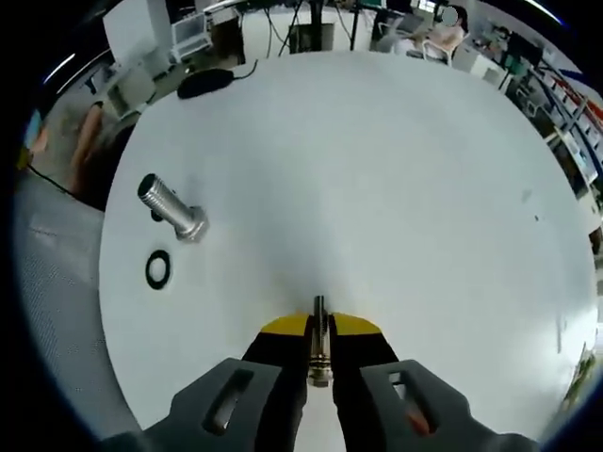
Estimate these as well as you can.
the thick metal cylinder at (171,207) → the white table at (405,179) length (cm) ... 19.2
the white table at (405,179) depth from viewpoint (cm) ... 16.9
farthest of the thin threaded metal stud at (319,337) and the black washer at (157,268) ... black washer
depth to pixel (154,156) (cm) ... 18.7
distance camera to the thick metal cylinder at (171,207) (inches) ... 4.2
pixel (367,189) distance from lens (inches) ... 6.4
